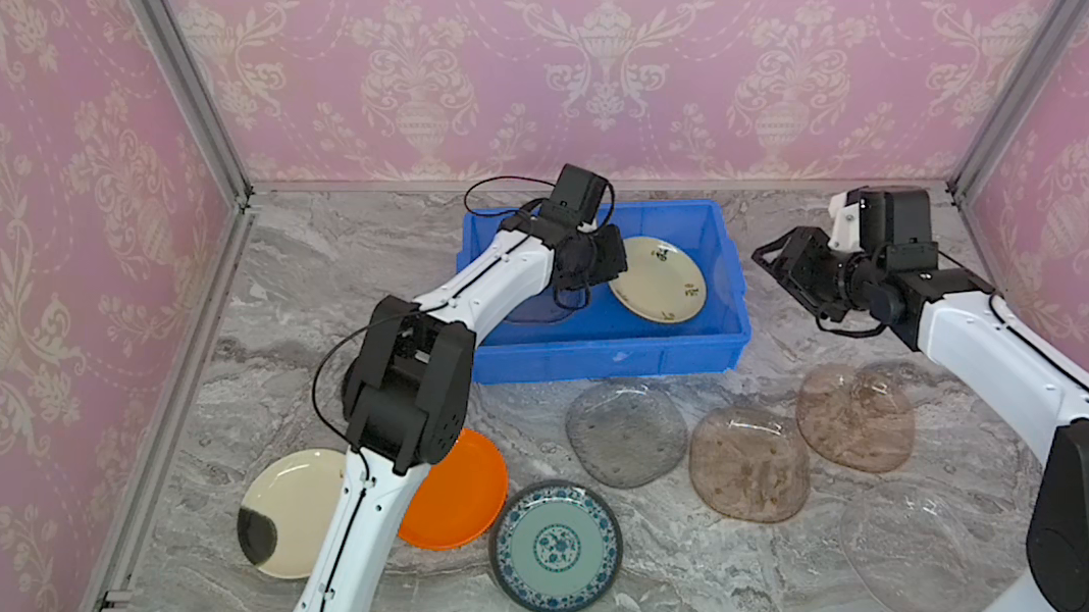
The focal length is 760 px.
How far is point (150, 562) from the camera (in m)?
0.868
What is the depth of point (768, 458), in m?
0.940
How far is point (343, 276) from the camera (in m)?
1.126
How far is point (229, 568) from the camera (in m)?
0.861
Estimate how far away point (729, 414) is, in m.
0.978
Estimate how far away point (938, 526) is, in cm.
87.3
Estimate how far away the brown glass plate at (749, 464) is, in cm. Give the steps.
Endpoints: (749, 403), (749, 524)
True size ≈ 15.3 cm
Apparent size = 524 - 403 = 121 px
Depth = focal length · true size / apparent size = 760 · 15.3 / 121 = 96.1 cm
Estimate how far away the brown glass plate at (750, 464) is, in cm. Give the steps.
Endpoints: (686, 464), (813, 464)
True size ≈ 15.4 cm
Apparent size = 813 - 686 = 127 px
Depth = focal length · true size / apparent size = 760 · 15.4 / 127 = 92.2 cm
